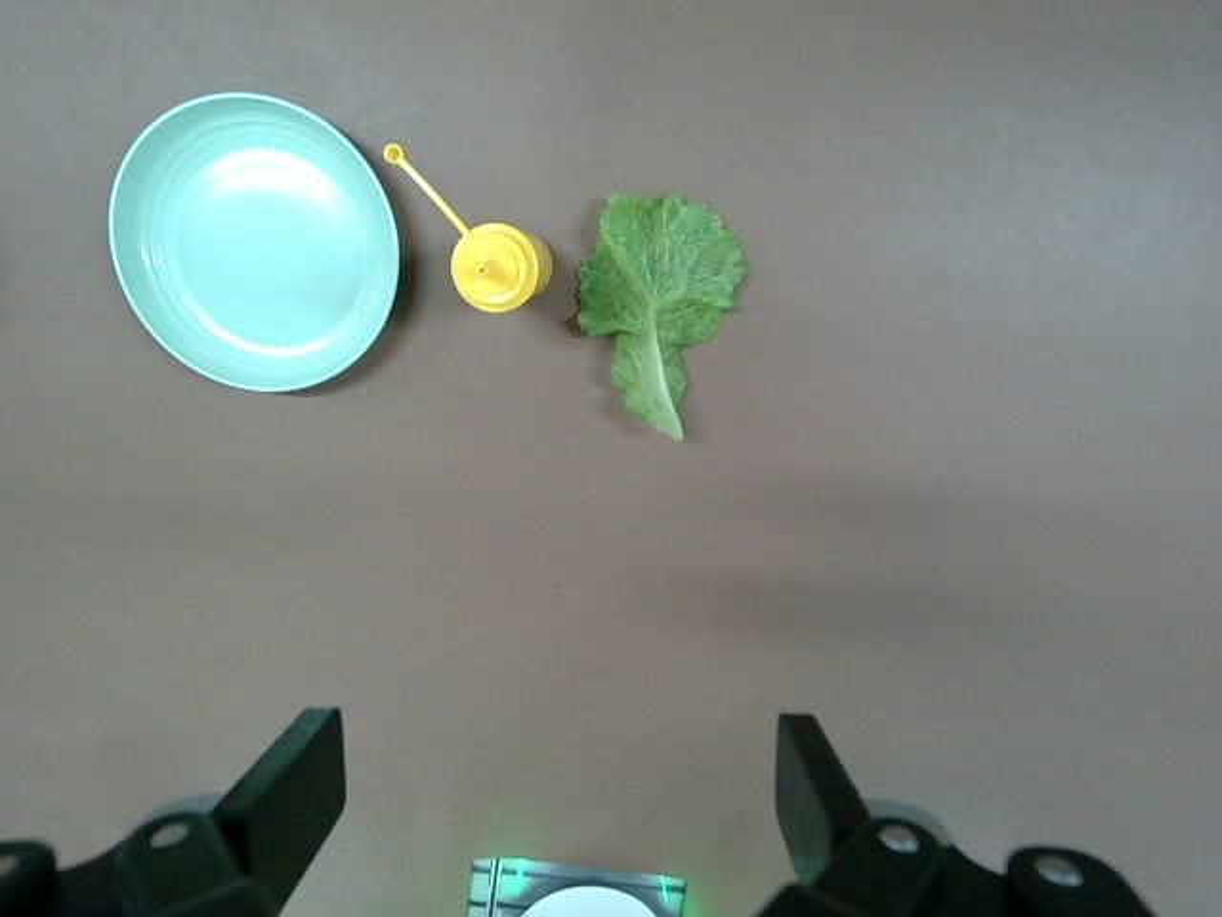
> How much distance separates the camera from the green lettuce leaf? Give it in centimetres.
Approximately 52.1 cm.
> Tell me the width of the mint green plate in the real world. Give it in centimetres.
19.6 cm or so.
> What's the z-distance of the mint green plate from the camera? Give it in centimetres.
Depth: 52.6 cm.
> Kindly provide the distance between the yellow squeeze bottle @ x=501, y=266 and the green lettuce leaf @ x=657, y=287. Give it in centimetres.
~16.0 cm
